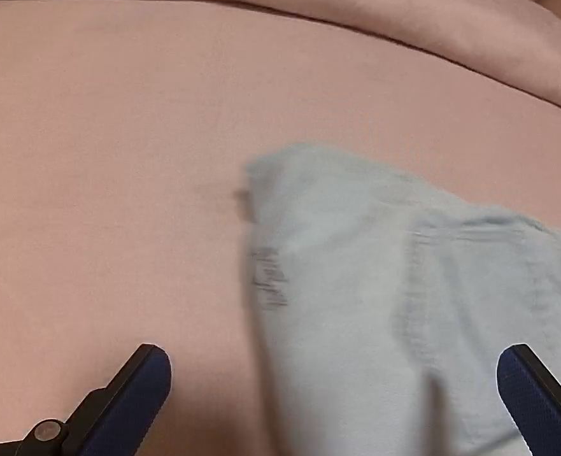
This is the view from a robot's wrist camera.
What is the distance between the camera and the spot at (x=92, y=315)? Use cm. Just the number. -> 17.9
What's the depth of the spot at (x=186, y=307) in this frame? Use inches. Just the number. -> 7.6
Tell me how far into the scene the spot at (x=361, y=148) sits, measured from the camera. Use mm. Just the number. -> 296
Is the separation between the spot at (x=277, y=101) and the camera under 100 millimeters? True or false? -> False
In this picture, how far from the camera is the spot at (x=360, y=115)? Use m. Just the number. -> 0.321
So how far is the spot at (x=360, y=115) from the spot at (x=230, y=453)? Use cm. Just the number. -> 27.3
